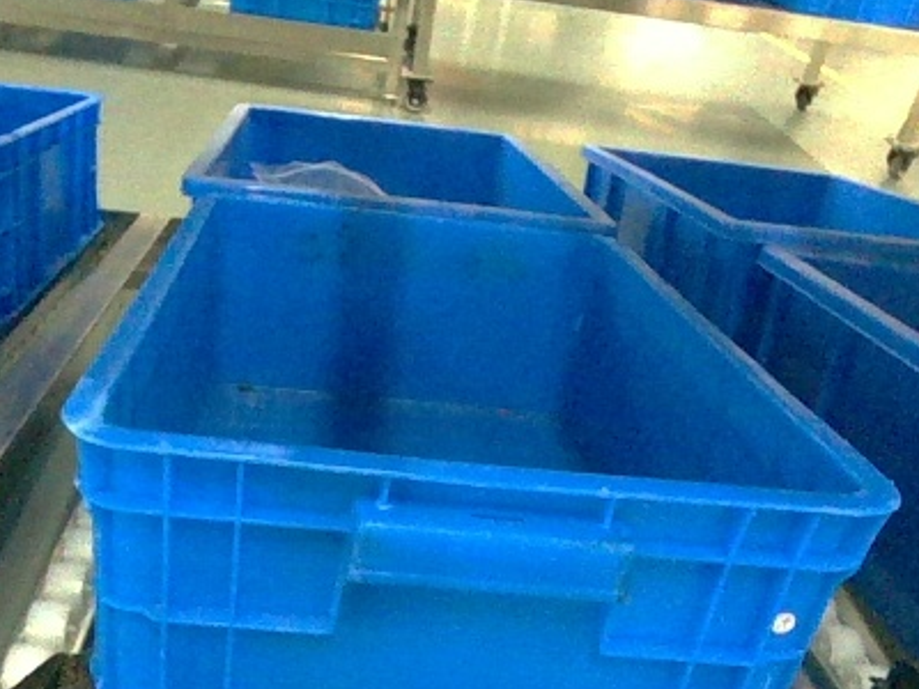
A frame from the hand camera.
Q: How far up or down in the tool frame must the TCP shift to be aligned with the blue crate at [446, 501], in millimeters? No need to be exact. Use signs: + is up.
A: -121
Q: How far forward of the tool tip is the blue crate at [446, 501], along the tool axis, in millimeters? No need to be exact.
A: 200
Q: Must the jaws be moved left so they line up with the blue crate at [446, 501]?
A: no
